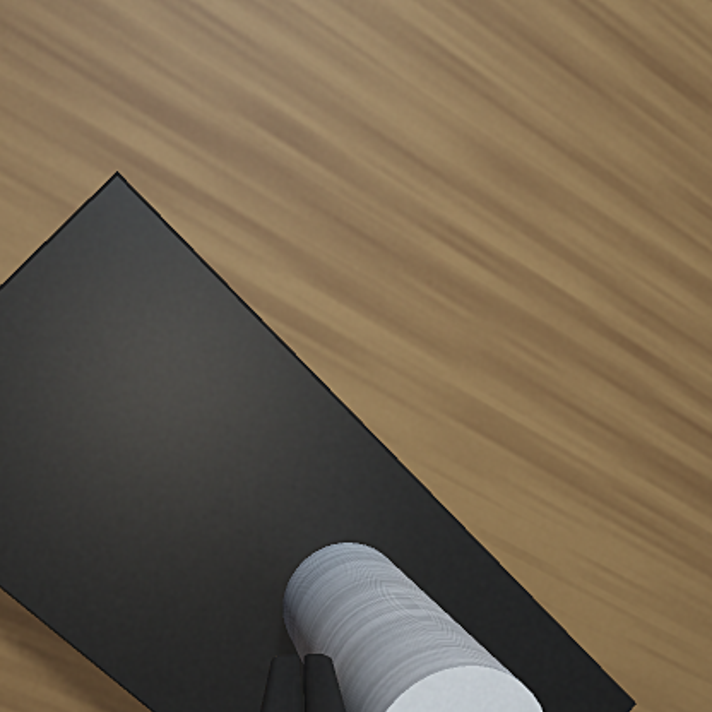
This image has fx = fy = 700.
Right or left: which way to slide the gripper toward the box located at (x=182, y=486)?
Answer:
left
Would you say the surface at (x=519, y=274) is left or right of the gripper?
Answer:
right
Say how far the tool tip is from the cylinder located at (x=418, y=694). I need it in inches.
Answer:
about 0.8 in
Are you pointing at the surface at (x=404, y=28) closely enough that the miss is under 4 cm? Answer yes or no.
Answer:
no
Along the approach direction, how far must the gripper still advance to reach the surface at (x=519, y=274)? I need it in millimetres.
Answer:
about 112 mm
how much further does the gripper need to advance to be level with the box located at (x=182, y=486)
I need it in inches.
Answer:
about 1.7 in
